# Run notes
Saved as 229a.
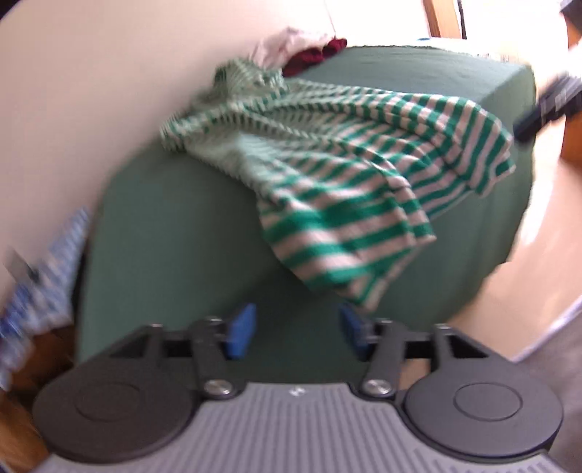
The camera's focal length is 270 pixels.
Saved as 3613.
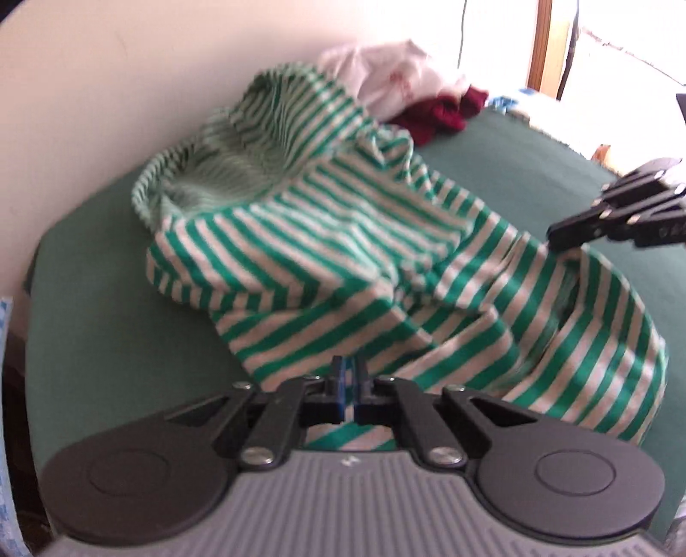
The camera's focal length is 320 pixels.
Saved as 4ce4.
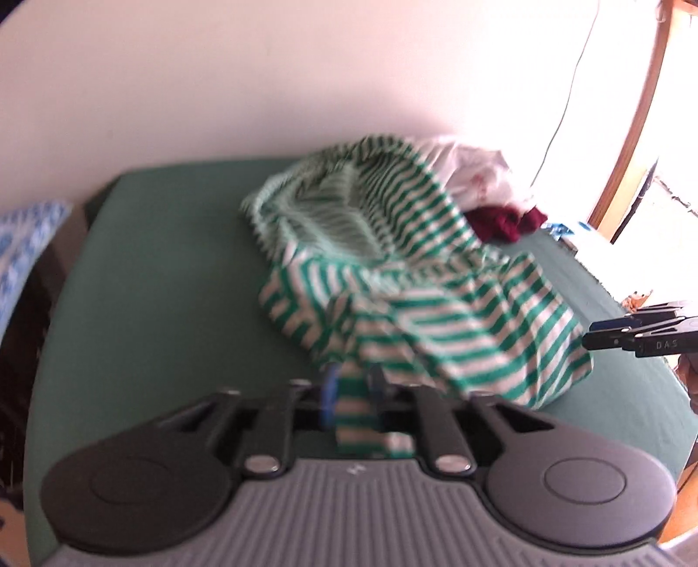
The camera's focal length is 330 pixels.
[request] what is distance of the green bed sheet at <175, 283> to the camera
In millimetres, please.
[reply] about 286 mm
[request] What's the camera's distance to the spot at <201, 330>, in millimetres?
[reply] about 254 mm
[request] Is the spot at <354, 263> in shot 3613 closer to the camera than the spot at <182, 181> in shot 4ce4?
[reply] yes
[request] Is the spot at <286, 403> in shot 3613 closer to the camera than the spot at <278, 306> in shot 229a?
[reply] yes
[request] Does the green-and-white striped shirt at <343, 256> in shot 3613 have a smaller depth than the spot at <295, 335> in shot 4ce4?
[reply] yes
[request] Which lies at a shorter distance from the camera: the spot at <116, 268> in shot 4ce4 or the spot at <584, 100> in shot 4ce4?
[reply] the spot at <116, 268> in shot 4ce4
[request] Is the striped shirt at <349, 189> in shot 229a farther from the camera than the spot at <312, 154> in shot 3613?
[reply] no
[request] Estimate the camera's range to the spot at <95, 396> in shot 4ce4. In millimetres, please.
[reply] about 178 mm
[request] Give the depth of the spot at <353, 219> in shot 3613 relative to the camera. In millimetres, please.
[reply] about 257 mm
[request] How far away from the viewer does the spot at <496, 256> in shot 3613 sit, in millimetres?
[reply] about 236 mm
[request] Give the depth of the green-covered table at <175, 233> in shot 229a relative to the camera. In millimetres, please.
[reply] about 279 mm
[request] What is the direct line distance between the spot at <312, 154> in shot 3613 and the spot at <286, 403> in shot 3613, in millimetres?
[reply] about 297 mm
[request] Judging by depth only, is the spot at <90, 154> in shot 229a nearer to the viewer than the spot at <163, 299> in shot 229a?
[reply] no
